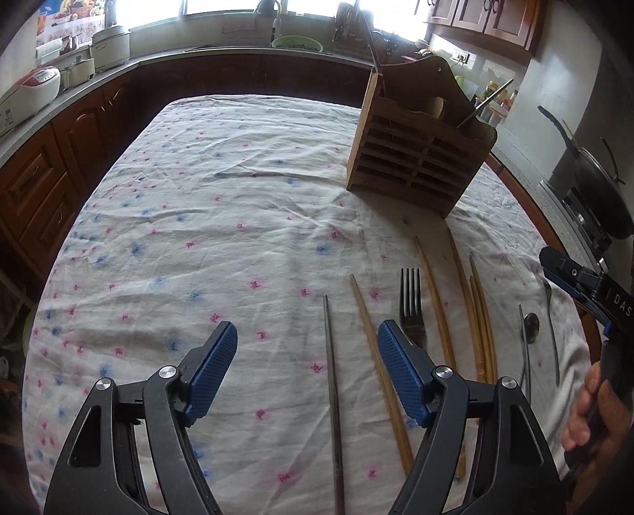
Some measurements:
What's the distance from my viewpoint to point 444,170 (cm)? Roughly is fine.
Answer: 23 cm
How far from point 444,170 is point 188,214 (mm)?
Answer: 275 mm
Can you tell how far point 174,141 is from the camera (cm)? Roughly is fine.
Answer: 29 cm
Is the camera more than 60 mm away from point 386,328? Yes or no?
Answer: Yes
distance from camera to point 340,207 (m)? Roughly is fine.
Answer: 0.25 m
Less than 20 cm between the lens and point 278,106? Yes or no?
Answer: No
